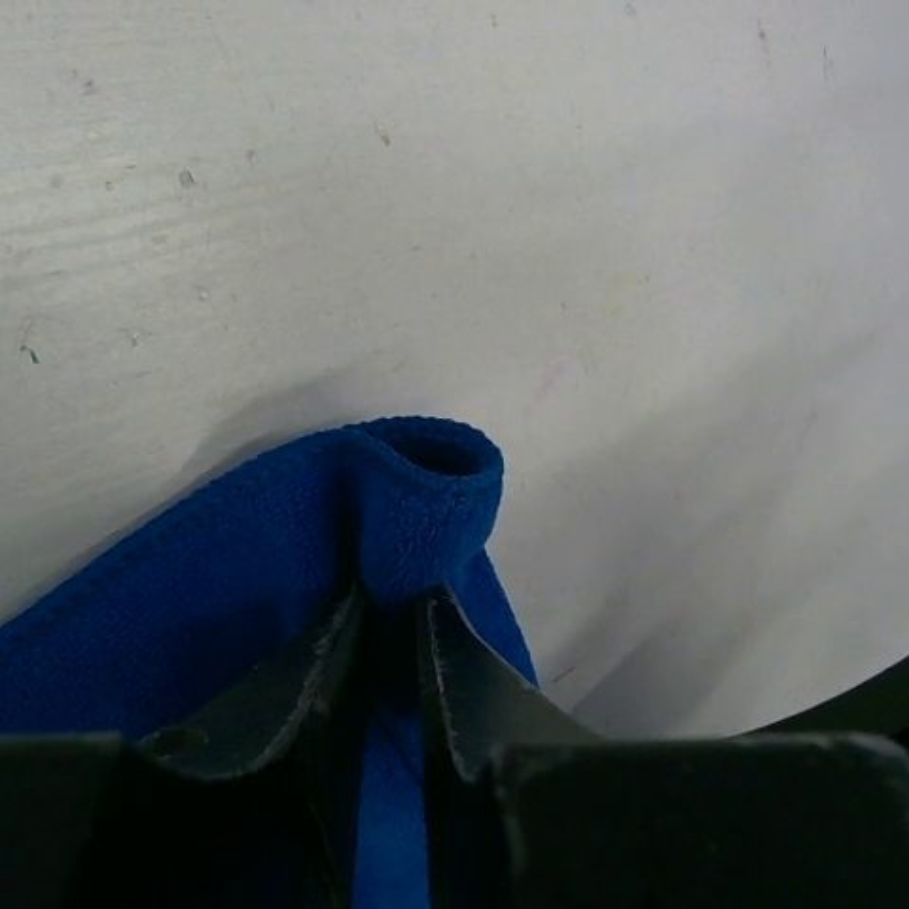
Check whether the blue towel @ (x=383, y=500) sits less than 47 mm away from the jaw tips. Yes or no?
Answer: yes
